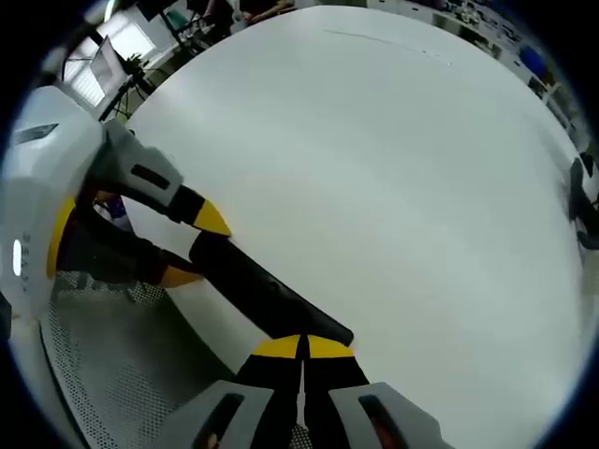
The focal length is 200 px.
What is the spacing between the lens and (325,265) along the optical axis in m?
0.153

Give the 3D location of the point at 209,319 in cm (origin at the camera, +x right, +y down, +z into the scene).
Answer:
(-8.7, 7.4, 16.1)

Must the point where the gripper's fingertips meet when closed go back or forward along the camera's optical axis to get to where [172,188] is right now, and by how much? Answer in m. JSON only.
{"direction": "back", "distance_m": 0.023}

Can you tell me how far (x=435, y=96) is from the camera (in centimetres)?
16.9

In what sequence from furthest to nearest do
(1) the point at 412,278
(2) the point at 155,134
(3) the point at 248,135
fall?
(2) the point at 155,134 → (3) the point at 248,135 → (1) the point at 412,278

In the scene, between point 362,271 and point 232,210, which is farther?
point 232,210

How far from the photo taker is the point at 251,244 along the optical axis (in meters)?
0.169

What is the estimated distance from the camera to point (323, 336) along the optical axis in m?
0.134

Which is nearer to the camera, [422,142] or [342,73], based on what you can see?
[422,142]

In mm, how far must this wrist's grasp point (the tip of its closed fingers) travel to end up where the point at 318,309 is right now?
17

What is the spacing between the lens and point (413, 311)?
5.14 inches

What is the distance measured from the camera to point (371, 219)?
0.154 meters

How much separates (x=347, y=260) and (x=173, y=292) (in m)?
0.180

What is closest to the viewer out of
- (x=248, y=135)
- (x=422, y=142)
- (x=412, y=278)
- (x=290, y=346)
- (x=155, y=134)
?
(x=290, y=346)

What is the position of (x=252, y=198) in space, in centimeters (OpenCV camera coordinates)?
(-4.6, -4.0, 18.0)

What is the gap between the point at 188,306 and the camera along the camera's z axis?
169mm

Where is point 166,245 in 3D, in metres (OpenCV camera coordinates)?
(-0.157, 0.005, 0.192)

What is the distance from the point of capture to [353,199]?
0.161m

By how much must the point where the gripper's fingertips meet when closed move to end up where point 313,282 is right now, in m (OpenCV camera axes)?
(-0.002, -0.023, 0.024)

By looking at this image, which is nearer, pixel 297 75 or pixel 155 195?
pixel 155 195

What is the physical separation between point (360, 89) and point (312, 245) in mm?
214

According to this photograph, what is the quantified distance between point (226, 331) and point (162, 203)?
0.395 ft

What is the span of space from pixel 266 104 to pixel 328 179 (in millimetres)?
150

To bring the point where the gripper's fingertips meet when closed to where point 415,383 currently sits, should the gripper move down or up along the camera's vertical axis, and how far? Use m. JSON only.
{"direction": "down", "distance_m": 0.065}

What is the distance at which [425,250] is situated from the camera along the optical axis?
139 mm

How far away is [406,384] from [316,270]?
129mm

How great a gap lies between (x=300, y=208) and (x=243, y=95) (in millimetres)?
218
